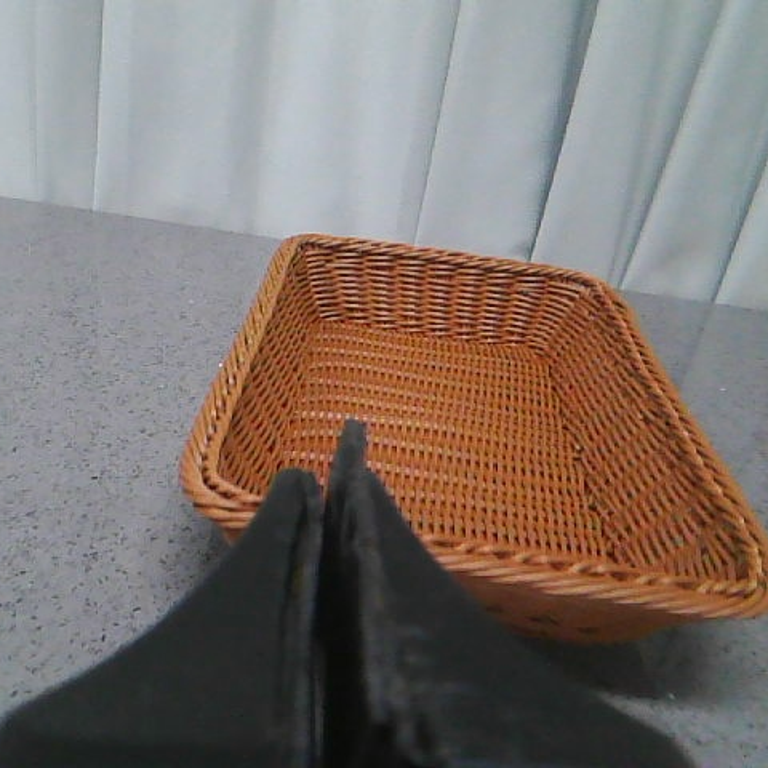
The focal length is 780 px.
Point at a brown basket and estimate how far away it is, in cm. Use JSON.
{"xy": [541, 452], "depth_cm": 46.1}
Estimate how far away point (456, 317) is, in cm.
58.6
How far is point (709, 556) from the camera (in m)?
0.335
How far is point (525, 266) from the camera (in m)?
0.579
